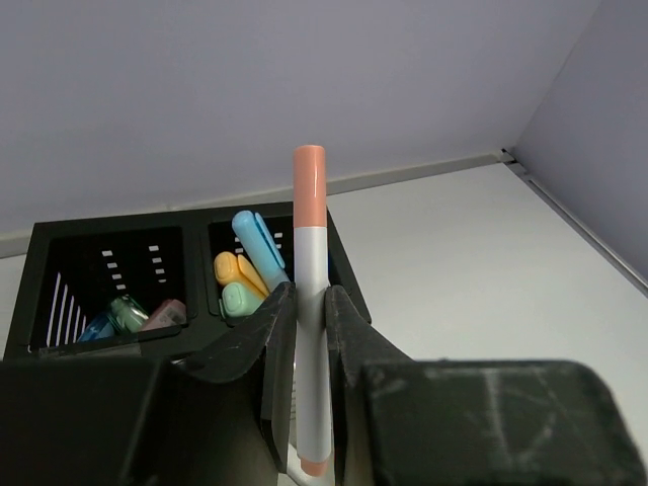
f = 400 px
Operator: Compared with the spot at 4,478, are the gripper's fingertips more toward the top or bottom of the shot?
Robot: top
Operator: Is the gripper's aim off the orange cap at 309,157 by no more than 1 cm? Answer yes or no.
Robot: no
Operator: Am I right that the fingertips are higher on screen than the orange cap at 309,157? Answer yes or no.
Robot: no
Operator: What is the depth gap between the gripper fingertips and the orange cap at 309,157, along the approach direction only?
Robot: 3.7 cm
